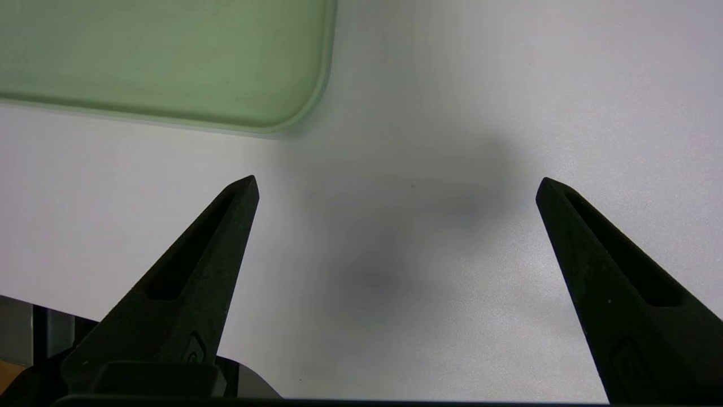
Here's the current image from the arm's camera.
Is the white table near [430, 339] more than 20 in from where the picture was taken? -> No.
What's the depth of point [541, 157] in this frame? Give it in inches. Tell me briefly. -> Point [541, 157] has a depth from the camera of 6.7 in.
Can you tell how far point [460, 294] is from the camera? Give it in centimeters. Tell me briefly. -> Along the camera's viewing axis, point [460, 294] is 18.9 cm out.
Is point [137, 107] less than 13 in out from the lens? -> Yes.
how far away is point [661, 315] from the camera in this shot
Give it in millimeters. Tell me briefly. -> From where the picture was taken, point [661, 315] is about 67 mm away.
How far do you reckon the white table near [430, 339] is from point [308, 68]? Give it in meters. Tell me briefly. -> The real-world distance between the white table near [430, 339] and point [308, 68] is approximately 0.157 m.
